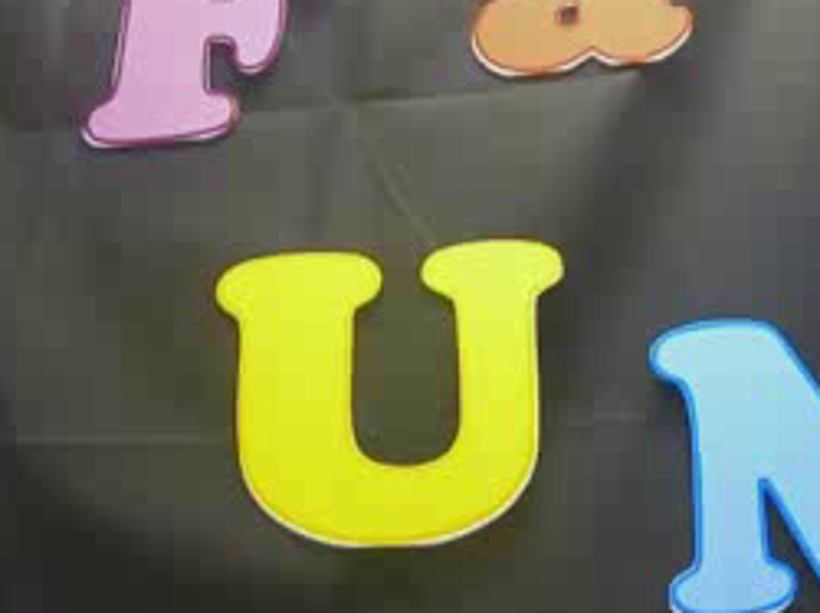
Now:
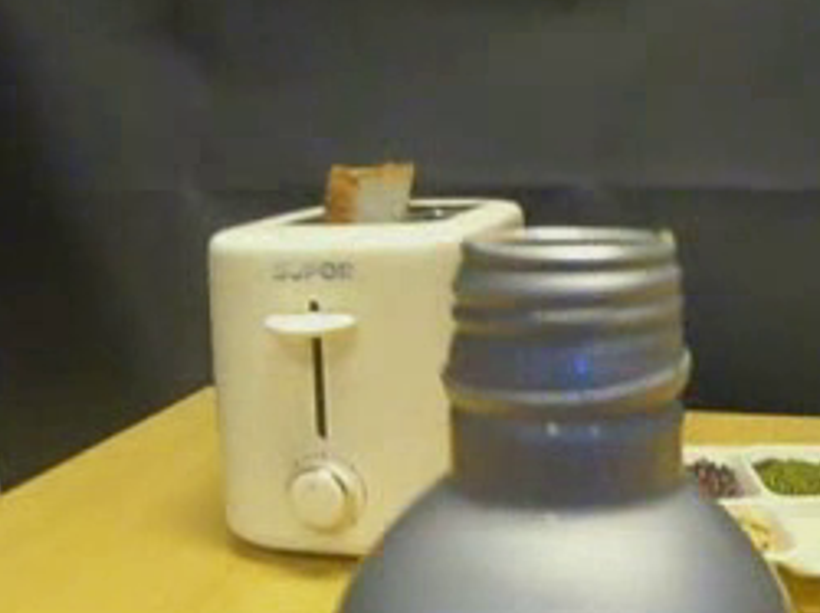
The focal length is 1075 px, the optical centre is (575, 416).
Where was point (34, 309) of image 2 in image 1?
out of view
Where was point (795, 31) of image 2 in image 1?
out of view
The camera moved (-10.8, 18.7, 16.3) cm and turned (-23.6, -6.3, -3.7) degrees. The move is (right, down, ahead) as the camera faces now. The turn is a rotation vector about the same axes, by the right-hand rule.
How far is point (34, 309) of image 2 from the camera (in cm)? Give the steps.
In image 1: out of view, so can't triangulate
Estimated depth ≈ 79.4 cm
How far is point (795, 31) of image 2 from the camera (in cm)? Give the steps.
In image 1: out of view, so can't triangulate
Estimated depth ≈ 71.0 cm
